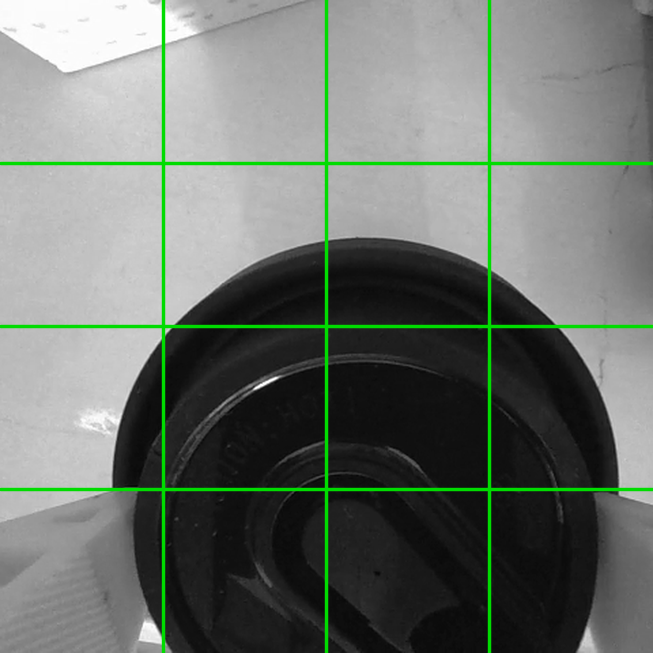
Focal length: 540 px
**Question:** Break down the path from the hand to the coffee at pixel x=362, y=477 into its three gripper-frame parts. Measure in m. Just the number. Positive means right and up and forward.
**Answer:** -0.001, +0.016, -0.007

